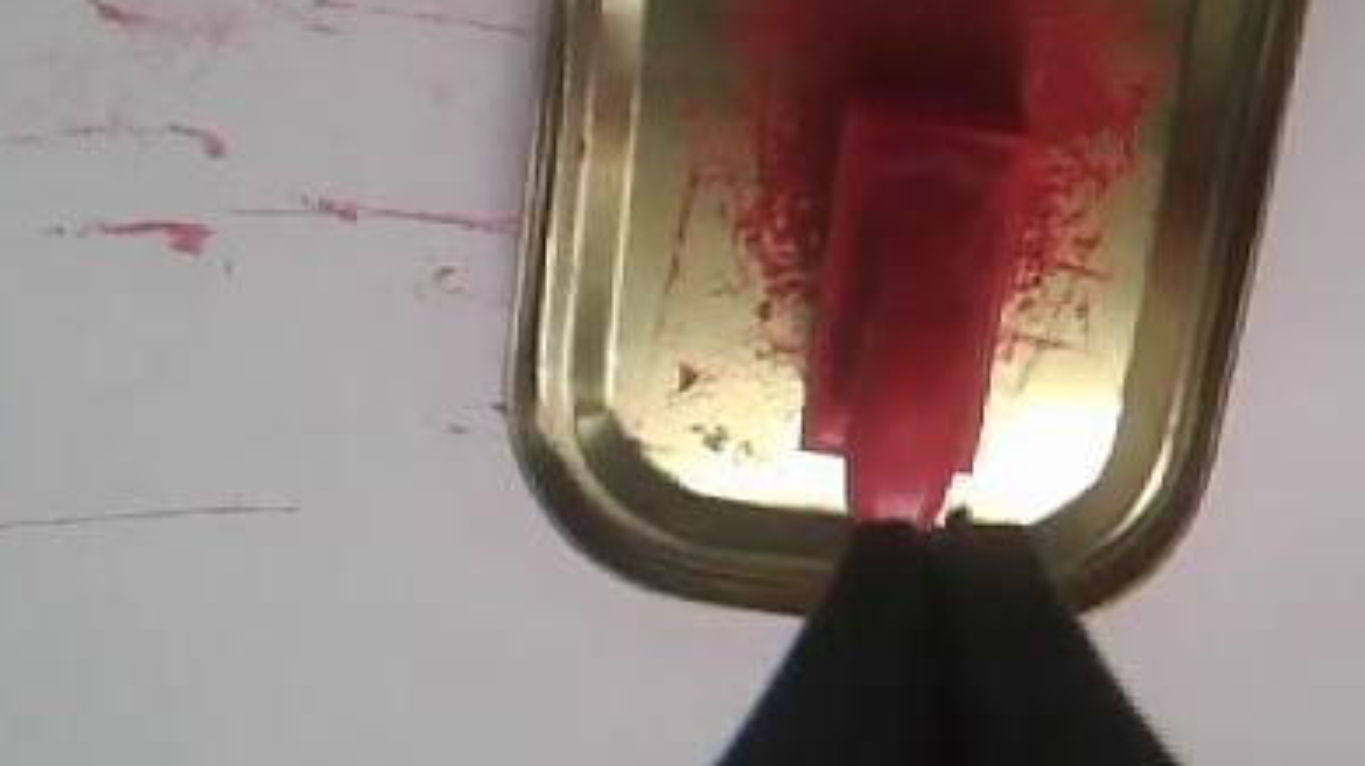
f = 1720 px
To fit around the stamp, the fingers should spread 2.1cm.
The actual length of the stamp is close to 4.6cm.
